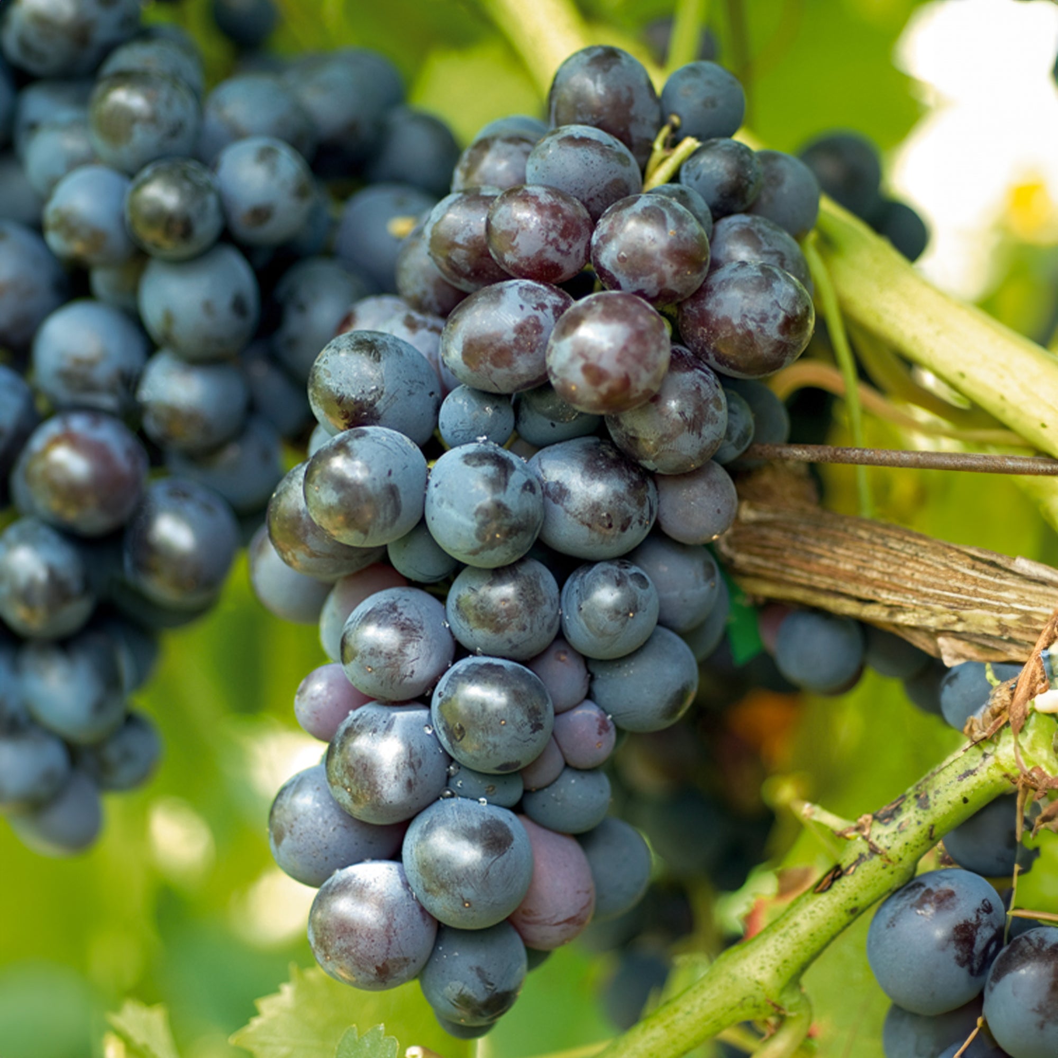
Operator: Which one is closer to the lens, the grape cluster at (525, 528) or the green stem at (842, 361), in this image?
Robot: the grape cluster
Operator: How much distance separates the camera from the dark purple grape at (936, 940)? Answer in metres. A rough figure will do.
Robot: 0.20 metres
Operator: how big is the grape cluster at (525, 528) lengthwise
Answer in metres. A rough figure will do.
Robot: 0.12 metres
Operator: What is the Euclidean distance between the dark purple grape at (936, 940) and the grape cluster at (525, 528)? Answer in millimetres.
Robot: 71 millimetres
